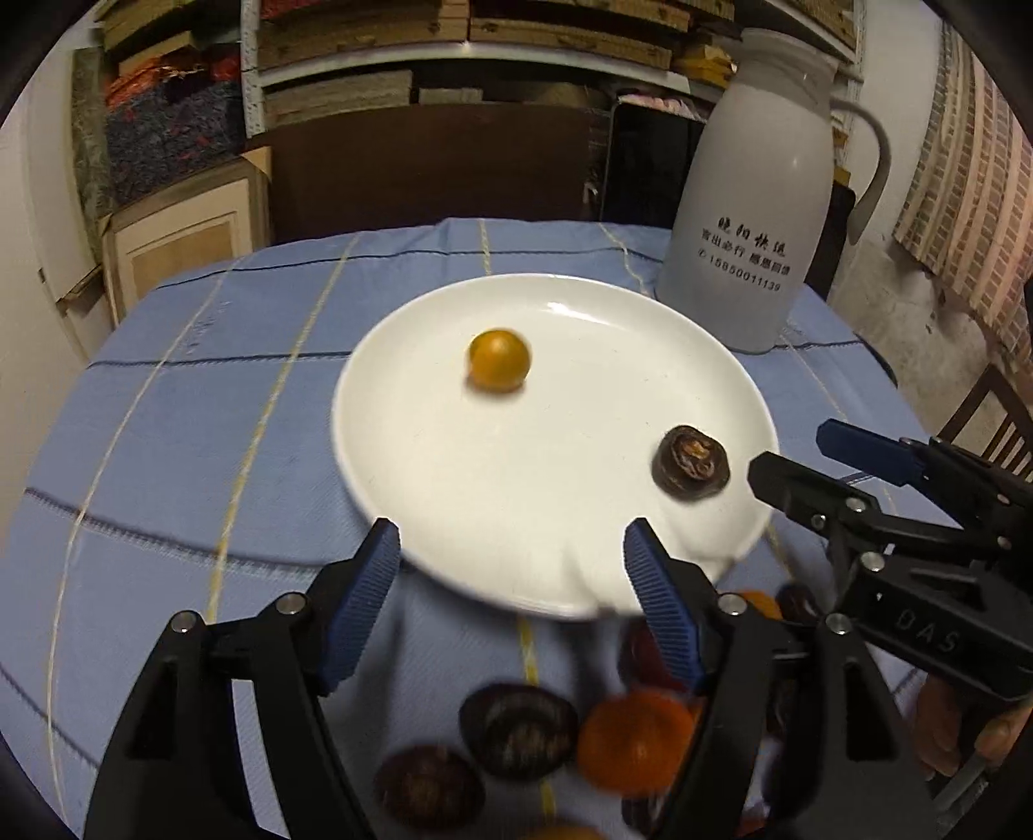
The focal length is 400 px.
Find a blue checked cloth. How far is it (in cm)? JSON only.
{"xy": [199, 441], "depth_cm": 21.1}
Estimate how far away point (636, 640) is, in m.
0.14
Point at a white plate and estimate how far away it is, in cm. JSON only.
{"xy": [511, 497], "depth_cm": 20.1}
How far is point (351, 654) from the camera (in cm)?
7.5
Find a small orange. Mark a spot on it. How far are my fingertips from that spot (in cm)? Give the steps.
Where the fingertips would meet: at (509, 529), depth ≈ 13.1 cm
Small orange: at (500, 357), depth ≈ 22.4 cm
Forward = object depth - fingertip depth = 22.4 - 13.1 = 9.3 cm
Right of the fingertips ≈ -0.5 cm
Down from the fingertips ≈ -7.4 cm
Straight-line distance = √(forward² + right² + down²) = √(9.3² + (-0.5)² + (-7.4)²) = 11.9 cm
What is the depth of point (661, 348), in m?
0.28
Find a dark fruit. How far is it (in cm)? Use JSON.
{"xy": [518, 730], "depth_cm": 11.1}
